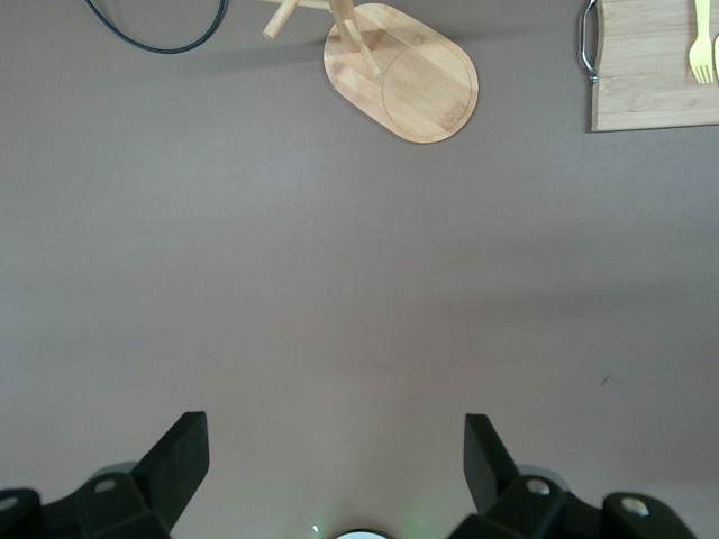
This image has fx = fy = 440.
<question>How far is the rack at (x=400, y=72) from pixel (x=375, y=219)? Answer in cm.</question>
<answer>about 19.9 cm</answer>
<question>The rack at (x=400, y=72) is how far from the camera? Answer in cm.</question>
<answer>about 57.9 cm</answer>
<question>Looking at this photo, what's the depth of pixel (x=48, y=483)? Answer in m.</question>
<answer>about 0.741 m</answer>
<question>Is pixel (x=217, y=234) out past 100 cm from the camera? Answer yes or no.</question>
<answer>no</answer>
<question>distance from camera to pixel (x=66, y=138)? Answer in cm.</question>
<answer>about 63.3 cm</answer>
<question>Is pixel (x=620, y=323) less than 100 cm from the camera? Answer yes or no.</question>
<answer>yes</answer>
